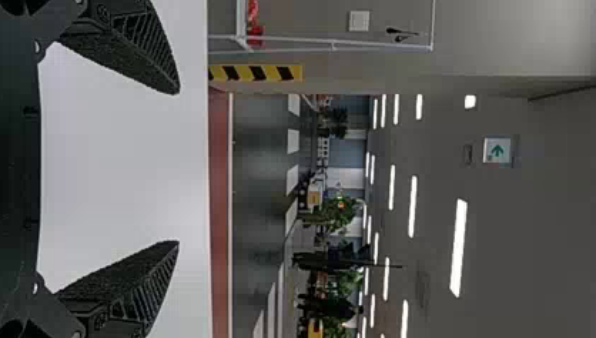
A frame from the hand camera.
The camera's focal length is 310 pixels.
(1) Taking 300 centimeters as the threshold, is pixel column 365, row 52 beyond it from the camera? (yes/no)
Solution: No.
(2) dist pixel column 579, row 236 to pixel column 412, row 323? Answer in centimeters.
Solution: About 428.6 centimeters.
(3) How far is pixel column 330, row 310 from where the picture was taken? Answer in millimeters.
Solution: About 7379 millimeters.
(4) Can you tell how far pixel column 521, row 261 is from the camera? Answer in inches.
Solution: About 108.2 inches.
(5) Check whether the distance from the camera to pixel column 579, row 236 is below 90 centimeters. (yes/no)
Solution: No.
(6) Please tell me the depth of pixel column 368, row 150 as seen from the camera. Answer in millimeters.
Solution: About 9301 millimeters.
